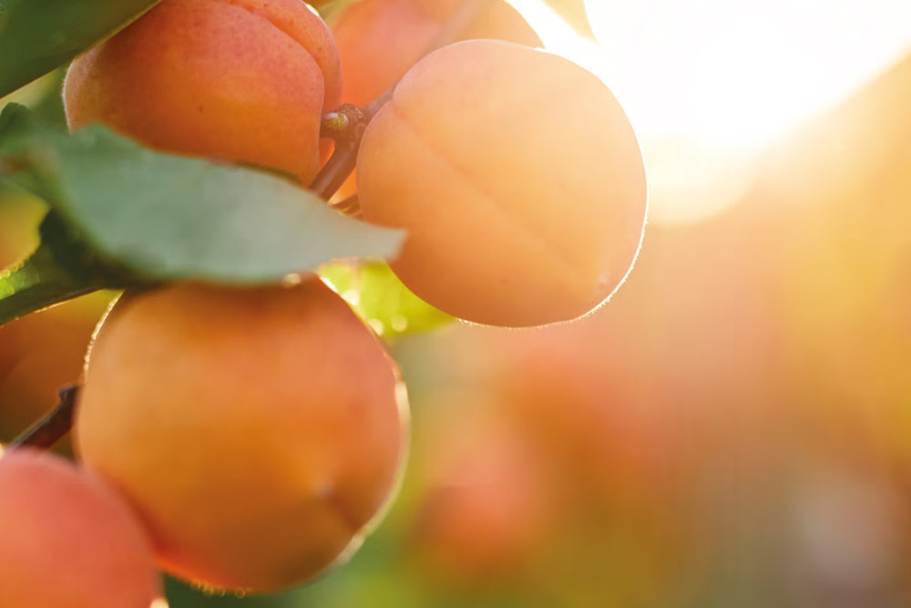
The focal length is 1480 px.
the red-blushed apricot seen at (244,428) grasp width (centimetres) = 5
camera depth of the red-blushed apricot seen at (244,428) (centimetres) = 21
